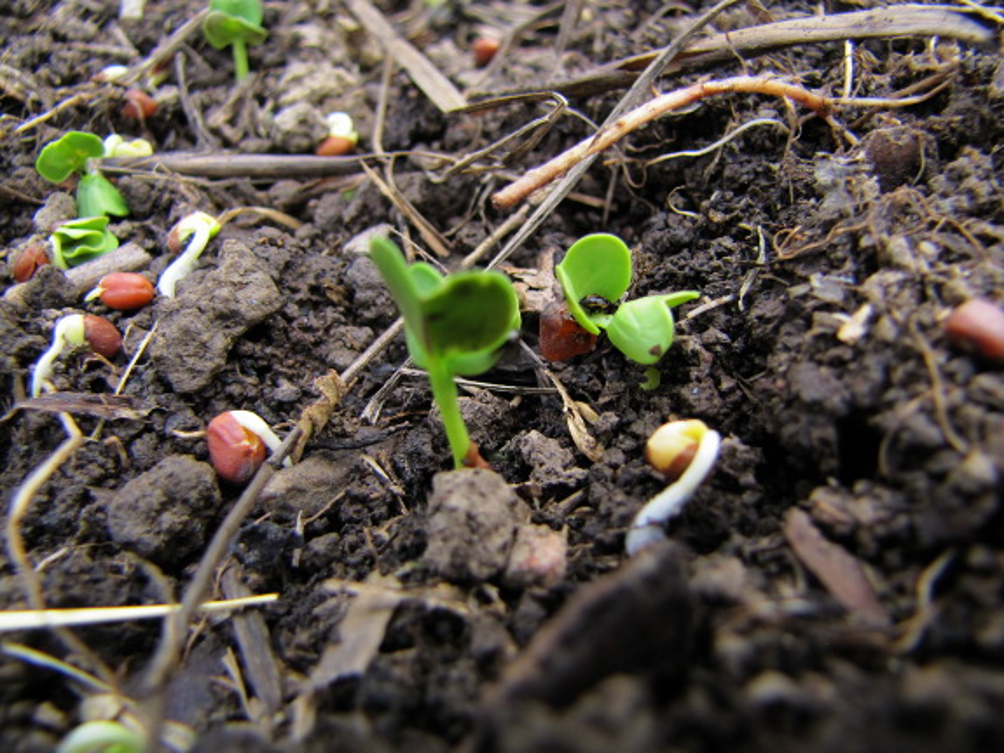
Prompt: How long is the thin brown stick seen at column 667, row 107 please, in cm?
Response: About 2.9 cm.

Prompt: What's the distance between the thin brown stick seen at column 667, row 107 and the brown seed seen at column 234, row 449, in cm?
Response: About 3.4 cm.

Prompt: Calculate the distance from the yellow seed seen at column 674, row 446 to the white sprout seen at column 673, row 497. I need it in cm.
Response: About 0.3 cm.

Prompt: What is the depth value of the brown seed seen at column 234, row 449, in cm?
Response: About 4.6 cm.

